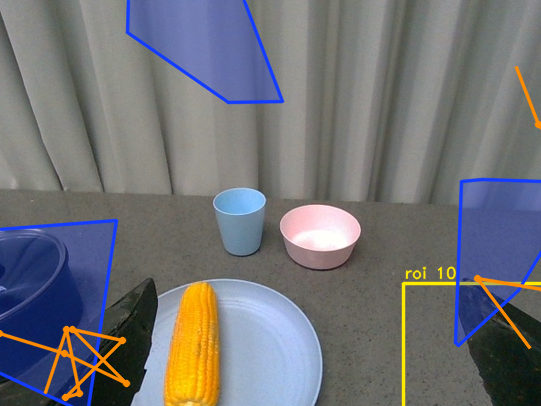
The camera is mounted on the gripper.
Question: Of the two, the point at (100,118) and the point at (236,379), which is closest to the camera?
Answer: Pretty sure it's the point at (236,379).

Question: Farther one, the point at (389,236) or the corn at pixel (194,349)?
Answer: The more distant is the point at (389,236).

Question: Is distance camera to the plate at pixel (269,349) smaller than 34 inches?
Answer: yes

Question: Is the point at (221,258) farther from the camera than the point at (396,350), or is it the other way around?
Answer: I think the point at (221,258).

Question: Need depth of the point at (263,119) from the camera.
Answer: Looks like 26.6 inches.

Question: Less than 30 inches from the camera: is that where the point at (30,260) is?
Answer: yes

